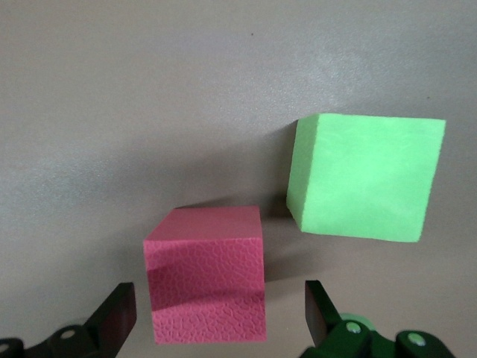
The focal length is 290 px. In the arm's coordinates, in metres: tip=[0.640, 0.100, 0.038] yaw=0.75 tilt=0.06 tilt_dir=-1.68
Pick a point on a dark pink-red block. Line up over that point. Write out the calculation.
Dark pink-red block: pixel (206, 277)
Going straight down, the gripper lands at: (221, 285)
Error right in the image ≈ -0.004 m
Error up in the image ≈ 0.016 m
Image right, in the arm's axes = (cos(yaw), sin(yaw)) = (cos(0.75), sin(0.75)) = (0.732, 0.682)
Image up, in the arm's axes = (-sin(yaw), cos(yaw)) = (-0.682, 0.732)
Move = error right * image right + error up * image up = -0.004 * (0.732, 0.682) + 0.016 * (-0.682, 0.732) = (-0.014, 0.009) m
Goal = tip + move = (0.640, 0.100) + (-0.014, 0.009) = (0.626, 0.109) m
Distance to move = sqrt((-0.014)^2 + 0.009^2) = 0.017 m
Lined up already (within 0.02 m)? 0.017 < 0.02, so yes
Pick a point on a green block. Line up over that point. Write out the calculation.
Green block: pixel (365, 177)
Going straight down, the gripper lands at: (221, 285)
Error right in the image ≈ 0.072 m
Error up in the image ≈ 0.064 m
Image right, in the arm's axes = (cos(yaw), sin(yaw)) = (cos(0.75), sin(0.75)) = (0.732, 0.682)
Image up, in the arm's axes = (-sin(yaw), cos(yaw)) = (-0.682, 0.732)
Move = error right * image right + error up * image up = 0.072 * (0.732, 0.682) + 0.064 * (-0.682, 0.732) = (0.009, 0.096) m
Goal = tip + move = (0.640, 0.100) + (0.009, 0.096) = (0.649, 0.196) m
Distance to move = sqrt(0.009^2 + 0.096^2) = 0.096 m
Lined up already (within 0.02 m)? 0.096 >= 0.02, so no
